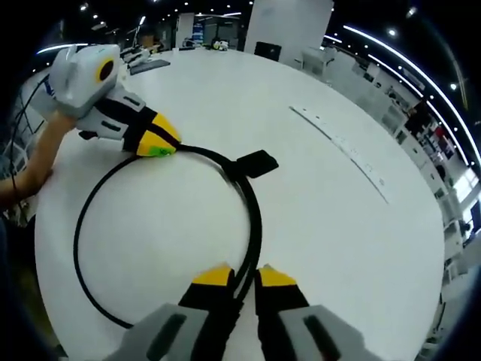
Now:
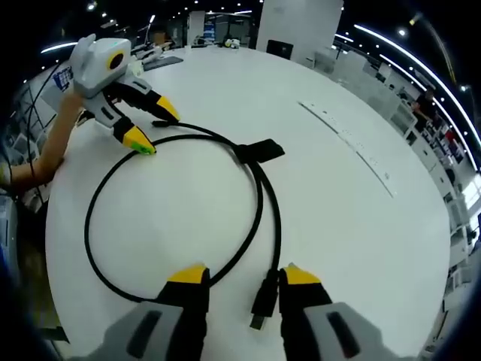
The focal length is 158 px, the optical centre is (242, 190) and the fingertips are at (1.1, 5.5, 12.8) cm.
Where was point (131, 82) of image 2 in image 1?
[121, 97]
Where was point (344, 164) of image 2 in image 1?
[339, 173]
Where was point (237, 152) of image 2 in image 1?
[226, 170]
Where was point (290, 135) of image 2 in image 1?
[282, 143]
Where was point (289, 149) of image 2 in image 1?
[282, 158]
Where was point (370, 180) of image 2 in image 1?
[365, 187]
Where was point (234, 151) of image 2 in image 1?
[223, 169]
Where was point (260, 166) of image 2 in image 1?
[249, 183]
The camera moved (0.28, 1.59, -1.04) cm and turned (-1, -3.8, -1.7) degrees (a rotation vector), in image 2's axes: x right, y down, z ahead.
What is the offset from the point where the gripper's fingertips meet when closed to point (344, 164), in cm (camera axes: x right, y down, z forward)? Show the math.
In image 1: (339, 173)
Lens distortion: too large to triangulate
Estimated depth ≈ 21.3 cm
Right of the camera ≈ 16.3 cm
Down from the camera ≈ -4.2 cm
From the fingertips = (right, down, depth) − fingertips = (16.3, -4.2, 21.3) − (1.1, 5.5, 12.8) = (15.2, -9.7, 8.5) cm
Between the fingers? no
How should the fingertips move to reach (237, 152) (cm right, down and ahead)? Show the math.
In image 1: (226, 170)
Lens distortion: too large to triangulate
Estimated depth ≈ 18.8 cm
Right of the camera = (x − centre x) × depth ÷ focal length = (237 − 242) × 18.8 ÷ 158 = -0.6 cm
Down from the camera = (y − centre y) × depth ÷ focal length = (152 − 190) × 18.8 ÷ 158 = -4.5 cm
From the fingertips = (right, down, depth) − fingertips = (-0.6, -4.5, 18.8) − (1.1, 5.5, 12.8) = (-1.7, -10.0, 6.0) cm
Between the fingers? no
